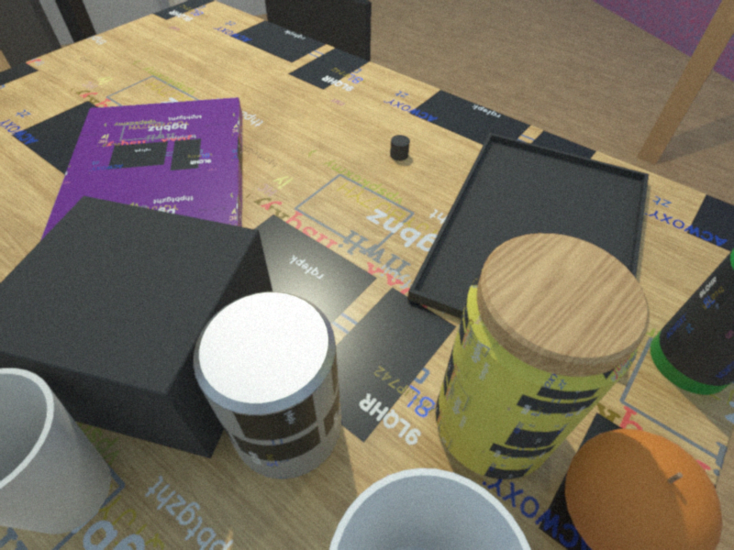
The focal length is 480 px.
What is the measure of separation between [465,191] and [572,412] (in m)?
0.30

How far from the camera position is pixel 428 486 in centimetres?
22.8

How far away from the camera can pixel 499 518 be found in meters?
0.21

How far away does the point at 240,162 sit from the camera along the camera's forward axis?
504 mm

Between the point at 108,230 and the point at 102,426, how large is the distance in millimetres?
134

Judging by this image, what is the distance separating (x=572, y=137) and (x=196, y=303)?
207.8 cm

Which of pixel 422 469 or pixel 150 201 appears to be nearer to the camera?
pixel 422 469

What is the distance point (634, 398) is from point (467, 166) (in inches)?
11.20

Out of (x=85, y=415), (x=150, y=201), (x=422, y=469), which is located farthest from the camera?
(x=150, y=201)

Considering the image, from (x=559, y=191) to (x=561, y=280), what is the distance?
0.998ft

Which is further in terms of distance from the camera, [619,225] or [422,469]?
[619,225]

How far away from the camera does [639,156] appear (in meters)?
1.92

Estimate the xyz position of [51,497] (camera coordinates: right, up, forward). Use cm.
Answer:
(-16.4, -11.6, 24.8)

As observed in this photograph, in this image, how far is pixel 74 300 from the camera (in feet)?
0.92

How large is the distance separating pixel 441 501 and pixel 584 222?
33.0 cm

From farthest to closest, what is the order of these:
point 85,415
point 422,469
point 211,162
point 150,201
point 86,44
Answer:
point 86,44, point 211,162, point 150,201, point 85,415, point 422,469

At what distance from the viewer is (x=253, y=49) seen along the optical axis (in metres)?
0.69

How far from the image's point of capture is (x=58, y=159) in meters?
0.52

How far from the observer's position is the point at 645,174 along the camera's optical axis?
49.7 centimetres

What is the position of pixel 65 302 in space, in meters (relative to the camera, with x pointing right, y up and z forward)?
(-0.176, -0.016, 0.278)

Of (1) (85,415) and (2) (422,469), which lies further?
(1) (85,415)

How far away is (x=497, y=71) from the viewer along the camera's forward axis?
7.766 feet

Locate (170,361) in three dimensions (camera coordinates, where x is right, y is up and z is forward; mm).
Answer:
(-105, -46, 254)
